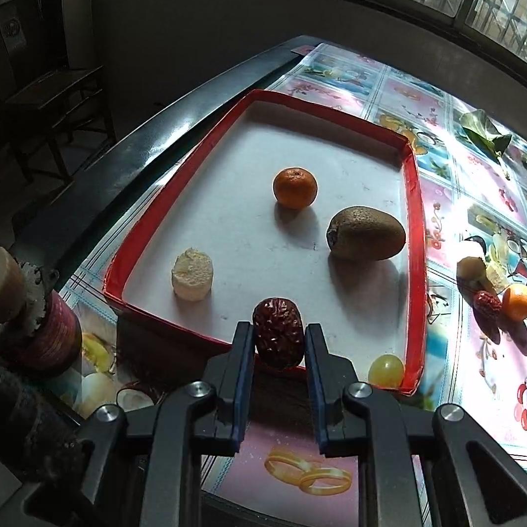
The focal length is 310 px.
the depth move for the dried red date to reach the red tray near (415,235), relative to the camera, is farther
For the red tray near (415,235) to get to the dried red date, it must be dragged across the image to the left.
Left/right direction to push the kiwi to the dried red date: left.
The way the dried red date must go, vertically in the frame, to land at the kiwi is up.
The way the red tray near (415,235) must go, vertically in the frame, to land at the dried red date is down.
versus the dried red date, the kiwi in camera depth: farther
